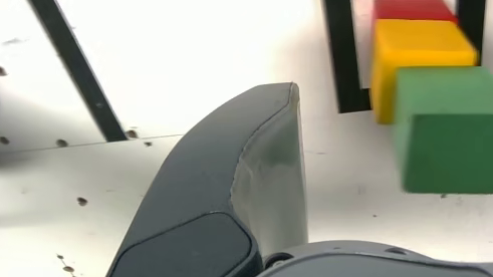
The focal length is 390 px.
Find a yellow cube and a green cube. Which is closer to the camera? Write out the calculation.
Yellow cube: at (403, 42), depth ≈ 17.9 cm
Green cube: at (456, 126), depth ≈ 14.2 cm
Depths: 14.2 < 17.9
Closer to the camera: green cube
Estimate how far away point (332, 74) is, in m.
0.27
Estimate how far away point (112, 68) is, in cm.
27.9
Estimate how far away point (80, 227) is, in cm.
38.1
